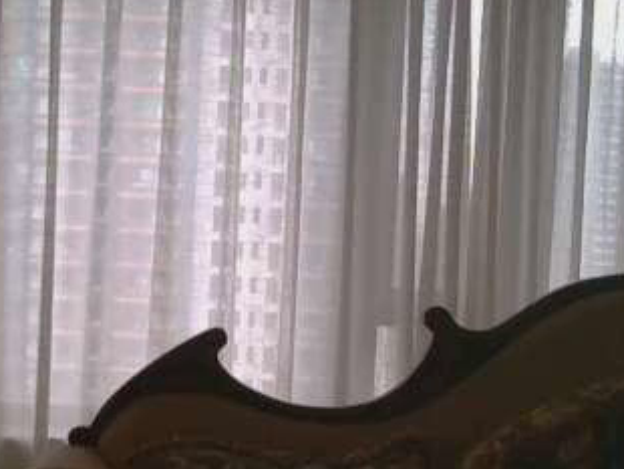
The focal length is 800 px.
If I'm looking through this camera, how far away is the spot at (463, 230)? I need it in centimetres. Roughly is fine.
Looks like 262 centimetres.
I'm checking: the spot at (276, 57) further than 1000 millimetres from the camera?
yes
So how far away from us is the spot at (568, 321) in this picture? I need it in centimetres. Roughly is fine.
Looks like 199 centimetres.
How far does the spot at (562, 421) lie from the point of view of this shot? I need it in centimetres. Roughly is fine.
Maybe 175 centimetres.
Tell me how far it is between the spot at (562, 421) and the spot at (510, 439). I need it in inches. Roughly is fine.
Roughly 5 inches in a straight line.
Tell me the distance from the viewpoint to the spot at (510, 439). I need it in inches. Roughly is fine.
69 inches or so.
